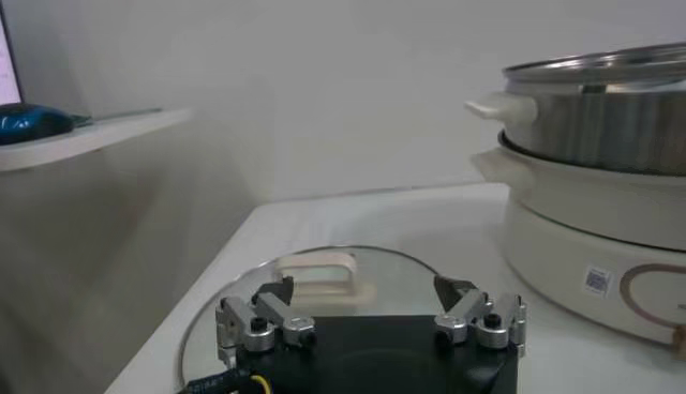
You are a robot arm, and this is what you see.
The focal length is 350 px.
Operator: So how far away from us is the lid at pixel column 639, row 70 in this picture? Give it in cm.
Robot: 22.5
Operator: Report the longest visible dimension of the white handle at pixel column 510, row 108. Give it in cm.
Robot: 7.0
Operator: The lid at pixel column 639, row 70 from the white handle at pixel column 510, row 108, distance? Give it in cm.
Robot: 9.2
